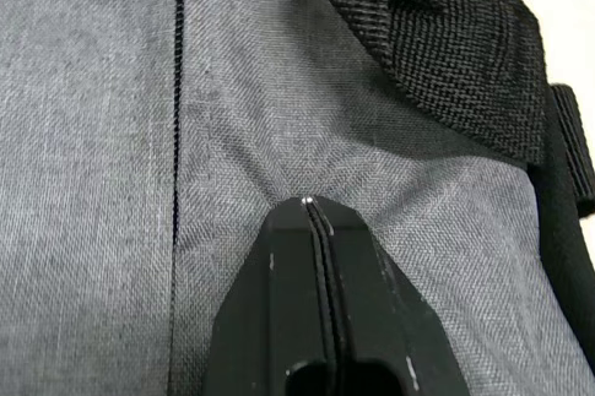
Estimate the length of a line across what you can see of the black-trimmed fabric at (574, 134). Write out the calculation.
Real span ≈ 3.3 cm
Opposite edges: (564, 85), (592, 213)
Apparent span = √((592 - 564)² + (213 - 85)²) = 131 px
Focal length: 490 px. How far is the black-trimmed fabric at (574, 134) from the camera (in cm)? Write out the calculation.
Distance from the camera = focal length · real span / apparent span = 490 · 3.3 / 131 = 12.3 cm
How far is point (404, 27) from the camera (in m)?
0.106
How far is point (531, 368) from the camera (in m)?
0.089
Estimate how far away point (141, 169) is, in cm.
9.5
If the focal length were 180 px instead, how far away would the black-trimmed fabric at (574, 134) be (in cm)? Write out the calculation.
Distance from the camera = focal length · real span / apparent span = 180 · 3.3 / 131 = 4.5 cm
